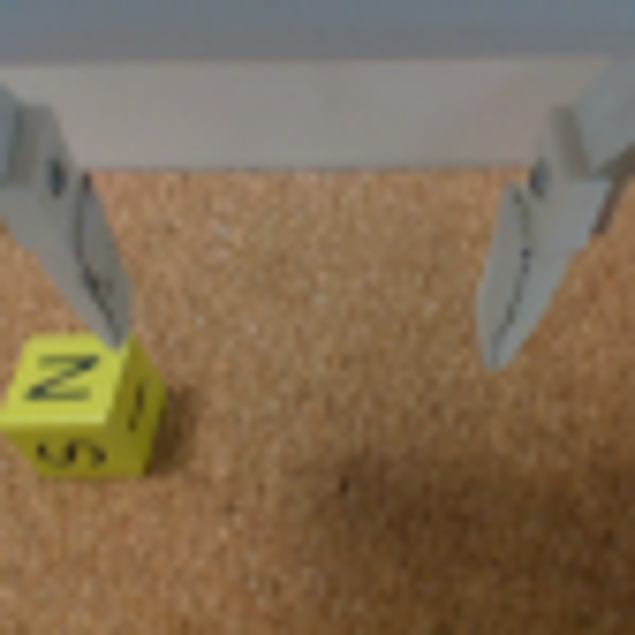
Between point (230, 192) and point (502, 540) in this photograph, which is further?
point (230, 192)

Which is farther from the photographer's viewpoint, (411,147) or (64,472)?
(411,147)

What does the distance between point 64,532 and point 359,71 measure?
8.09 inches

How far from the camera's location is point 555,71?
306 millimetres

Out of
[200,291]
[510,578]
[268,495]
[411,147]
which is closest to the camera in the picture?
[510,578]

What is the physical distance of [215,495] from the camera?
0.811 feet

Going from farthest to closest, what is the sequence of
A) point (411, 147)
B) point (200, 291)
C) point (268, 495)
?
point (411, 147) → point (200, 291) → point (268, 495)

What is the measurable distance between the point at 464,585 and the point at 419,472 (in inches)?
1.44

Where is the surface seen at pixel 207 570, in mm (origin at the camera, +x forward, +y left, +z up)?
(233, 34, -74)

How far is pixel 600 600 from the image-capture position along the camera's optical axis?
21.3cm

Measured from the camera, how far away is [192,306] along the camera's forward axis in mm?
297

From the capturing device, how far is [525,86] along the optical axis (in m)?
0.312

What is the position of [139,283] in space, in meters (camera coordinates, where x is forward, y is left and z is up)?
(0.308, 0.072, 0.014)

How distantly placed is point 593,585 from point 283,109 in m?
0.220

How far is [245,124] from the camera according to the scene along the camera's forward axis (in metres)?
0.343

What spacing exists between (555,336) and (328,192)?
0.367 feet

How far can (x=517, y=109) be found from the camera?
318 mm

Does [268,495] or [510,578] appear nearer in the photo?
[510,578]

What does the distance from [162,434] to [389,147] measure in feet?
0.506

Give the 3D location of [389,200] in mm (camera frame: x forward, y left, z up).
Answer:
(321, -26, 48)

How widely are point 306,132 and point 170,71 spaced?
0.063 meters

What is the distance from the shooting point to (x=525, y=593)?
0.217 metres

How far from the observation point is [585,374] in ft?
0.850
